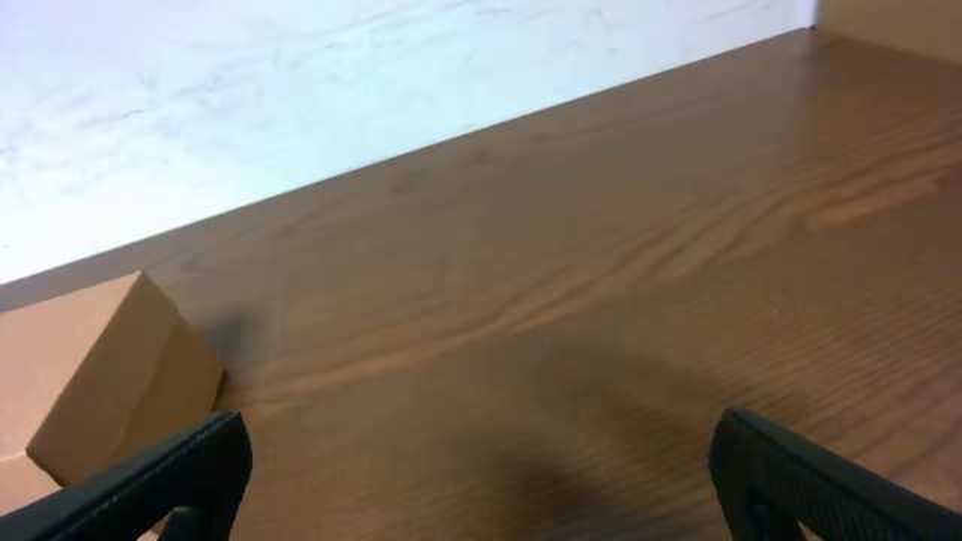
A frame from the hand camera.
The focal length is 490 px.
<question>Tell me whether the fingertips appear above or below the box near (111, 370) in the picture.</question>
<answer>below</answer>
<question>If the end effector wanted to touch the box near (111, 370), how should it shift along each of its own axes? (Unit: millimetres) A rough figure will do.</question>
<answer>201 mm left, 90 mm down and 144 mm forward</answer>
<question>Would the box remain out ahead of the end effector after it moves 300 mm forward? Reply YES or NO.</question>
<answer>NO</answer>
